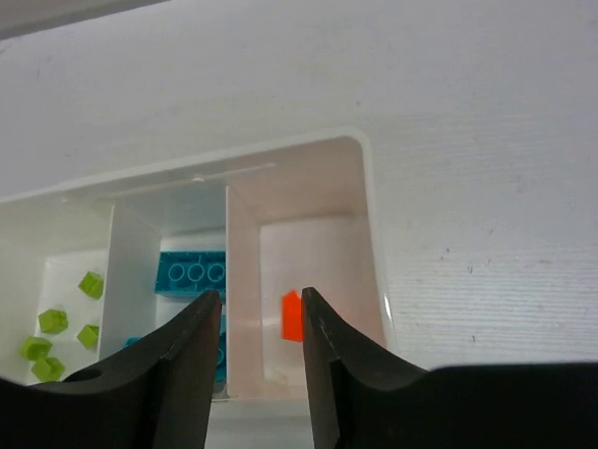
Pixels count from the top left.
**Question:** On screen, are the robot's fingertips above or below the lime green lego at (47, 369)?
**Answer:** above

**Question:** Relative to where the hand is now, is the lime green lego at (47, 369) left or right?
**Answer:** left

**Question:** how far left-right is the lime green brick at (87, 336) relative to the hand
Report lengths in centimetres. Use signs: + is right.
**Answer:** -13.9

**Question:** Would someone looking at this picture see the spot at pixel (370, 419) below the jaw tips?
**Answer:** yes

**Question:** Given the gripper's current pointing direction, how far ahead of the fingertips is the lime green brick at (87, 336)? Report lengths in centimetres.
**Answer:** 6.5

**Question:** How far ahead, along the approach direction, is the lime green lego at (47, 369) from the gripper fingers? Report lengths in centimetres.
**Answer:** 4.7

